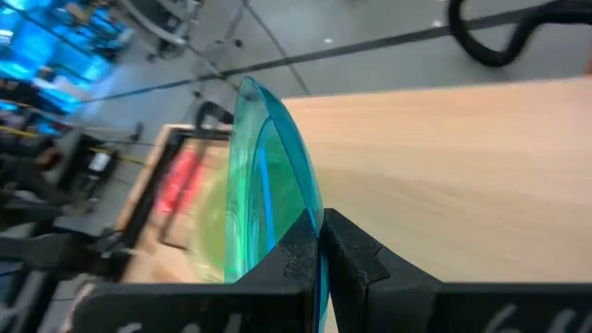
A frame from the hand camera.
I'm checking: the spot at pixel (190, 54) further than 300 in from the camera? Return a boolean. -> false
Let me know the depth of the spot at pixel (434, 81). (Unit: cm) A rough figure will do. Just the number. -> 137
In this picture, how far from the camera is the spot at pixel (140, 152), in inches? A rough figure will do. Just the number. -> 129
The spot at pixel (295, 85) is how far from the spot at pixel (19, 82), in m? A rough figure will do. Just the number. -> 4.07
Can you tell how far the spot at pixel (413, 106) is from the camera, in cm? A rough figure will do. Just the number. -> 24
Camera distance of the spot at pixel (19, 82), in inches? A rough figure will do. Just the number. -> 152
